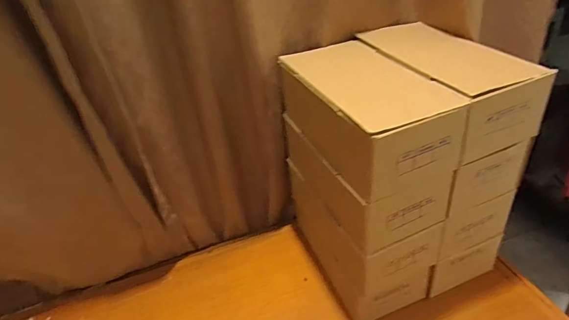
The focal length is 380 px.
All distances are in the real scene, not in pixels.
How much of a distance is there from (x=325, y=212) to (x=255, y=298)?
0.743 feet

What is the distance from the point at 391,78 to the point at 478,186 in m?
0.20

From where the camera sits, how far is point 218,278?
2.427 feet

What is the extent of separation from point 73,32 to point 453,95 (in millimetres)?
462

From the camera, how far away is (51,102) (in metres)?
0.52

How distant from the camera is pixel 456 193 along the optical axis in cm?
52.9

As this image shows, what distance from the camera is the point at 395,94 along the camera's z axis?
48.4 cm

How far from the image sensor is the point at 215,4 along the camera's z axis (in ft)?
1.69

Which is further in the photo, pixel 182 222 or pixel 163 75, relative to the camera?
pixel 182 222

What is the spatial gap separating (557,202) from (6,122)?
1820 mm

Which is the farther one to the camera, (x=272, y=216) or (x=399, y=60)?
(x=272, y=216)

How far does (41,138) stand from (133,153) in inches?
5.06

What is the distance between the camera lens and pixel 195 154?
69.1 centimetres

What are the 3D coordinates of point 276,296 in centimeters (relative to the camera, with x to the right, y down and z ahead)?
(-1.5, 25.6, 70.3)

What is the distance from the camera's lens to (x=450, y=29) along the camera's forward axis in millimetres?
607

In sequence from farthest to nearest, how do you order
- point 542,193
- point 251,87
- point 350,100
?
point 542,193
point 251,87
point 350,100

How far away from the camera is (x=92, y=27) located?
45.9cm

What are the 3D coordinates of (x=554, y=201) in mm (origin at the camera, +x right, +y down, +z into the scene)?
(1102, 171, 1534)

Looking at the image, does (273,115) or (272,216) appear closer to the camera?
(273,115)

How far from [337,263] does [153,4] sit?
19.71 inches

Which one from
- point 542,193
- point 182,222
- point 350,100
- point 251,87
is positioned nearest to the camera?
point 350,100

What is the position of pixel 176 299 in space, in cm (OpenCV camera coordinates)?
(-20.6, 26.5, 71.3)

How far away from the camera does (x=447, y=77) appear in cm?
48.7
